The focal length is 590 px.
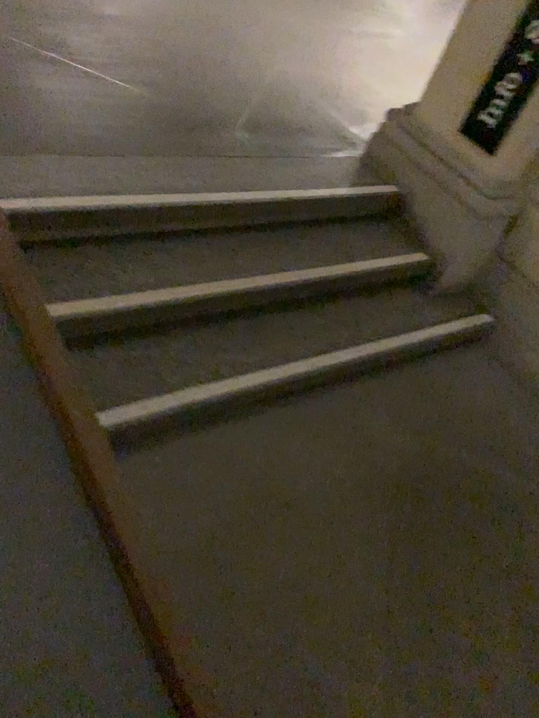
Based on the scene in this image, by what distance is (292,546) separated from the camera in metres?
1.73

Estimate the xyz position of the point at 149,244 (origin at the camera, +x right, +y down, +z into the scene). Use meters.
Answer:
(-0.42, -0.38, 2.09)

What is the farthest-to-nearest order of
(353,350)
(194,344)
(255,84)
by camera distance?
1. (255,84)
2. (353,350)
3. (194,344)

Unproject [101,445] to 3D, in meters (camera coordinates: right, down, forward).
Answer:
(-0.36, 0.20, 1.28)

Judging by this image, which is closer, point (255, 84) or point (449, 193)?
point (449, 193)

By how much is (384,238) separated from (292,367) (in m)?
0.95

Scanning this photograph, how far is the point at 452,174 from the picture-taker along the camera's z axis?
260 cm

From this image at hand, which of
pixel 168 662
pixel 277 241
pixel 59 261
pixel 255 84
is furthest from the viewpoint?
pixel 255 84

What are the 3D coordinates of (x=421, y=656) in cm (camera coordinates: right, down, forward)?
(41, 83, 161)

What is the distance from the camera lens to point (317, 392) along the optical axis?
2211 millimetres

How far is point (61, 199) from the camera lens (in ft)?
6.11

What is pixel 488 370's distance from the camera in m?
2.70

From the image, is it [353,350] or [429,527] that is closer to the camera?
[429,527]

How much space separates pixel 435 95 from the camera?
2.66m

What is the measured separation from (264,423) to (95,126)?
1334mm

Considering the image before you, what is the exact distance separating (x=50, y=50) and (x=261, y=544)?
2.35 m

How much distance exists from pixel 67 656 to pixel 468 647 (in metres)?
1.14

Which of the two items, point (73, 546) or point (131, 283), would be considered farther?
point (131, 283)

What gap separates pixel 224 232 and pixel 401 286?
86 centimetres

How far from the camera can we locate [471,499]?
209cm

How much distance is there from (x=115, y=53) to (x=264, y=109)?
2.53 ft

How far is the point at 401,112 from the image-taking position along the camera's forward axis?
2809 millimetres

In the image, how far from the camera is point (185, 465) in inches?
71.5
